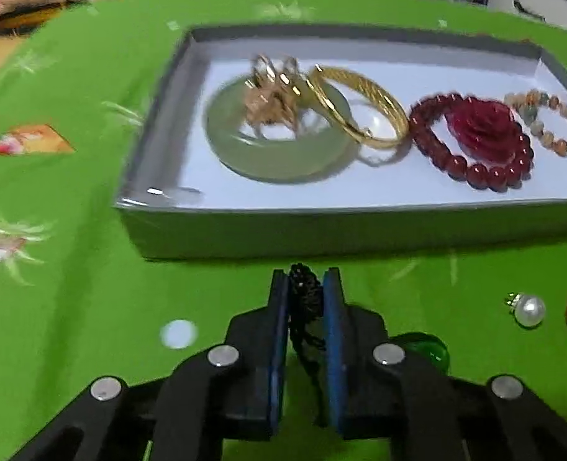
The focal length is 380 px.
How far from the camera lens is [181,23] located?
315 millimetres

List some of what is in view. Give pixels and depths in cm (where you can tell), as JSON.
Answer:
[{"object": "jade ring", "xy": [240, 146]}, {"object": "pastel bead bracelet", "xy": [554, 125]}, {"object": "pearl", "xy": [529, 311], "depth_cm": 13.0}, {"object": "black cord", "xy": [305, 308]}, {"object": "grey tray", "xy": [389, 224], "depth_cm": 14.0}]

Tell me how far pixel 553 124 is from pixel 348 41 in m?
0.164

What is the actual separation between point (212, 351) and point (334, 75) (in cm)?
17.7

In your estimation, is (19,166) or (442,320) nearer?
(442,320)

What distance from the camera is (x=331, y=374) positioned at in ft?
0.271

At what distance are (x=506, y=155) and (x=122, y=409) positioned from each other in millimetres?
211

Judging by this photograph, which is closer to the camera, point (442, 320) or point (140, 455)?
point (140, 455)

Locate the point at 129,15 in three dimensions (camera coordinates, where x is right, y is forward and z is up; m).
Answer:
(-0.168, 0.336, 0.221)

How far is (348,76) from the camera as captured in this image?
0.212 metres

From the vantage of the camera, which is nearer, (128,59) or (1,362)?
(1,362)

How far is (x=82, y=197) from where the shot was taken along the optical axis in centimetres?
17.8

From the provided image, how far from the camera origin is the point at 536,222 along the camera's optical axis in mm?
148

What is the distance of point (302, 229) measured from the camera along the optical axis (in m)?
0.140

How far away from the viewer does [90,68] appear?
0.861ft

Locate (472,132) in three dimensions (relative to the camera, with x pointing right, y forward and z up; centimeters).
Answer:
(10.5, 18.9, 5.2)

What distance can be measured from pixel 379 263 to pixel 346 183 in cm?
4.6

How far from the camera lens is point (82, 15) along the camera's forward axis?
1.165 ft
